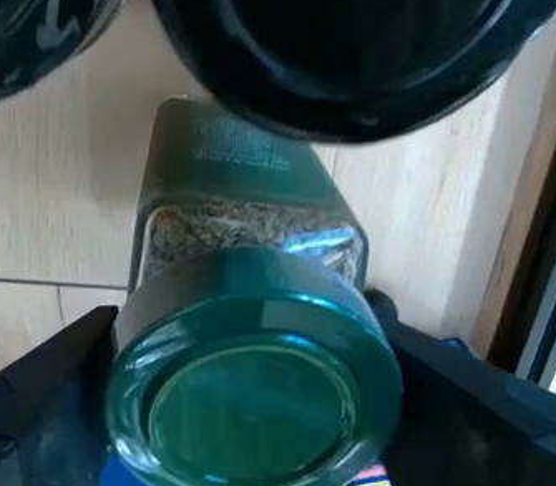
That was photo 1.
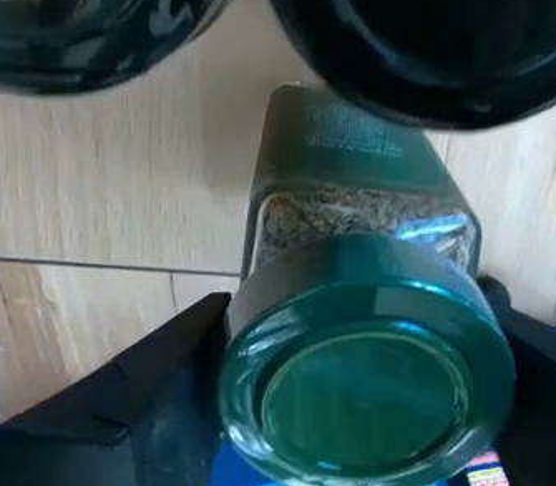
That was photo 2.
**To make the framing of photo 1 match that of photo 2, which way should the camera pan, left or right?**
Left.

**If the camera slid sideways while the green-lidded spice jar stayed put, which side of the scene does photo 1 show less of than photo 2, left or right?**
Left.

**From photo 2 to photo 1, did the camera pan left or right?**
Right.

